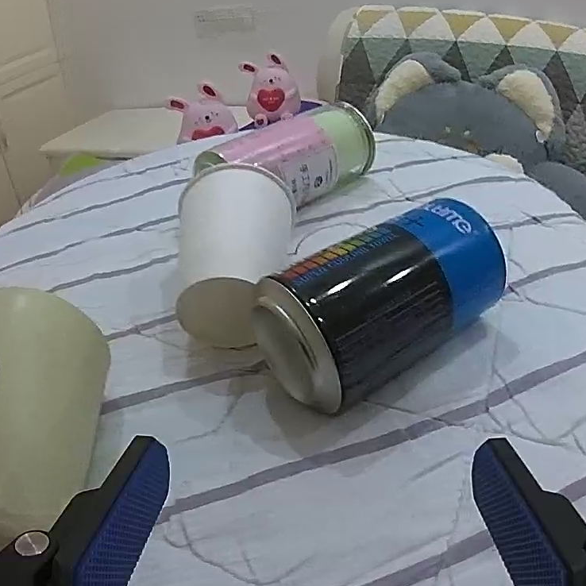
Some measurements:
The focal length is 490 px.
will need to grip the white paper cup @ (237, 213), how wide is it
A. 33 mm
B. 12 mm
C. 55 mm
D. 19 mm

C

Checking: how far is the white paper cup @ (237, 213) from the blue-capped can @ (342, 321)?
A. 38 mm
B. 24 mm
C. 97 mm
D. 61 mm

C

